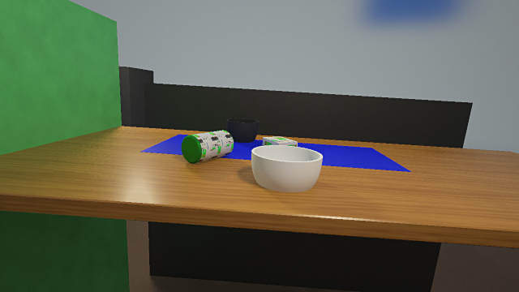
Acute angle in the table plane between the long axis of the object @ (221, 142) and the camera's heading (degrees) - 32 degrees
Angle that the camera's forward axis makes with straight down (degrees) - 78 degrees
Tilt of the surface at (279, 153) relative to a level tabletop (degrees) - 86 degrees
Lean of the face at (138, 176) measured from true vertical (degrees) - 90 degrees
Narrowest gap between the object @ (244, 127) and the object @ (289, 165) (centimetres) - 29.2 cm
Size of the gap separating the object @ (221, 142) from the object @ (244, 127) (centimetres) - 15.2 cm
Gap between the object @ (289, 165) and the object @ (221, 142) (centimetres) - 12.0 cm
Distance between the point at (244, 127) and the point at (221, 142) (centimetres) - 22.2 cm
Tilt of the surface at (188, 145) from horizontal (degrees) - 90 degrees
